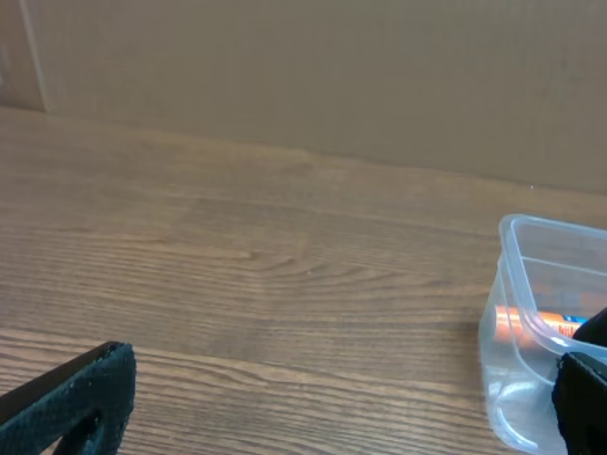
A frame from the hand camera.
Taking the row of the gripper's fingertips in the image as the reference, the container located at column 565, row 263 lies above it.
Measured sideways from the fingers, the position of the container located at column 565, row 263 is 16.4 cm right.
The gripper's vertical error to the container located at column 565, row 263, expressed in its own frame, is 10.4 cm down.
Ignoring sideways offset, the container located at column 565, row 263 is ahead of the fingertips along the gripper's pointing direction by 20.5 cm.
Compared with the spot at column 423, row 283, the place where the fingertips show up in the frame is lower.
